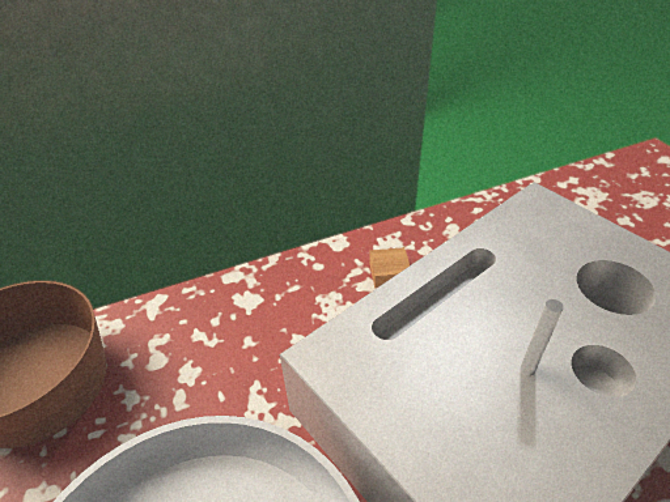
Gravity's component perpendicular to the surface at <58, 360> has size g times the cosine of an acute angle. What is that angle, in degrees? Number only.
0
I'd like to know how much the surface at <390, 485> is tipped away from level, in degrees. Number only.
89
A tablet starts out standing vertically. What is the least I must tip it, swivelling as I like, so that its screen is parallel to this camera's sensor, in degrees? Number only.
44
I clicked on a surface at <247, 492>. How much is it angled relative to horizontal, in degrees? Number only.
0
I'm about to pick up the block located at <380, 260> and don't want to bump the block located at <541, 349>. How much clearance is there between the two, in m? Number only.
0.018
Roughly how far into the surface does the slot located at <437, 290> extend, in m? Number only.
0.013
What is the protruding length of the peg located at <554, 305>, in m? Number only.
0.039
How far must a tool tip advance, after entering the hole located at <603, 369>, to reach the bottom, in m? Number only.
0.015
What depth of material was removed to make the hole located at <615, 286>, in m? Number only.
0.029
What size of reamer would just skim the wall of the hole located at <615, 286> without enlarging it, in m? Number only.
0.033
